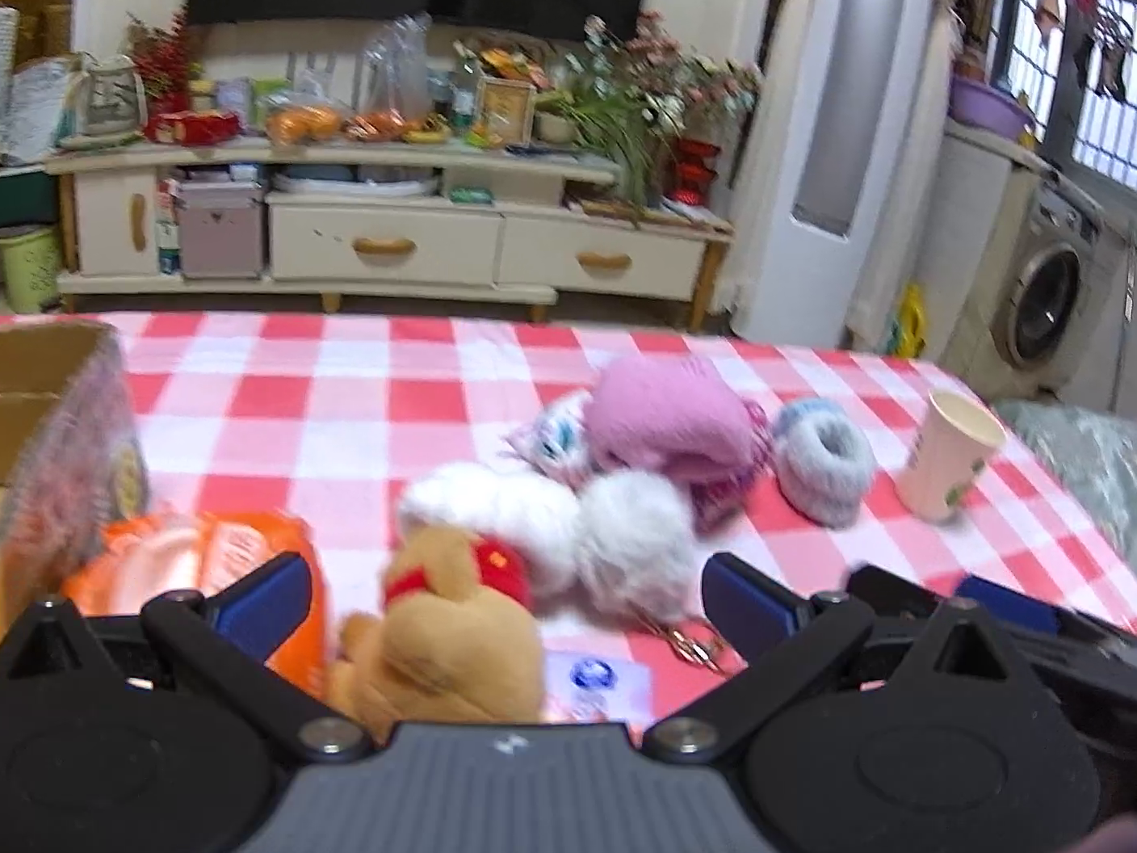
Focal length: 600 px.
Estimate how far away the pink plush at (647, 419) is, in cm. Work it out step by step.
Physical size ~ 8.9 cm
Edge pixels: (583, 418), (752, 422)
Apparent size = sqrt((752 - 583)**2 + (422 - 418)**2) = 169 px
Depth = focal length * physical size / apparent size = 600 * 8.9 / 169 = 31.6 cm
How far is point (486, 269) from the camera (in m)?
1.398
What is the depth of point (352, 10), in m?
1.211
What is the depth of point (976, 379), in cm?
155.0
